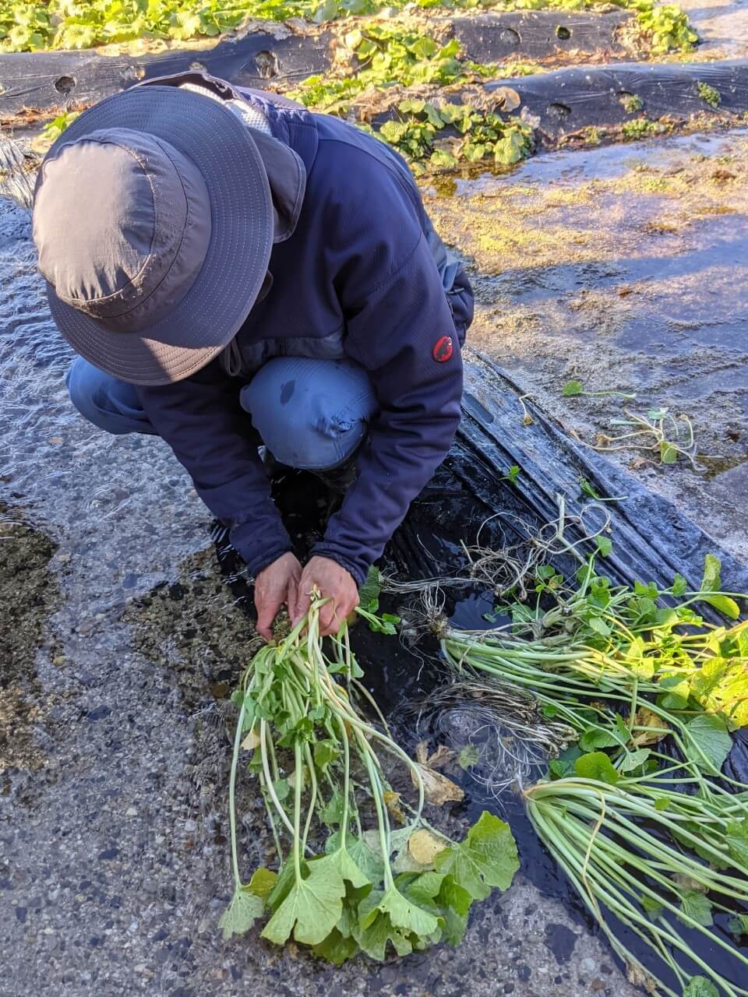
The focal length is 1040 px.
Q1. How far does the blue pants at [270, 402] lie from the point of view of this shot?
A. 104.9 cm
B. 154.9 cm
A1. B. 154.9 cm

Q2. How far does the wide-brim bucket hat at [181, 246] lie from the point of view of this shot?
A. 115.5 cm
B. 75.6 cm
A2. A. 115.5 cm

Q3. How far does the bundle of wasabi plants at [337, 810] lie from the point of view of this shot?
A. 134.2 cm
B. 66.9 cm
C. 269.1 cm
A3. A. 134.2 cm

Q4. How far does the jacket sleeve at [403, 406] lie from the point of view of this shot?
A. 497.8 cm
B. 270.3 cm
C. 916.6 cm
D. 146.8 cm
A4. D. 146.8 cm

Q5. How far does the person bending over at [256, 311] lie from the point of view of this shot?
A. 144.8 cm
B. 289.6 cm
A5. A. 144.8 cm

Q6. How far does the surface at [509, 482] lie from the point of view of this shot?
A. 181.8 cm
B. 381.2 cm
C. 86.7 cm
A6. A. 181.8 cm

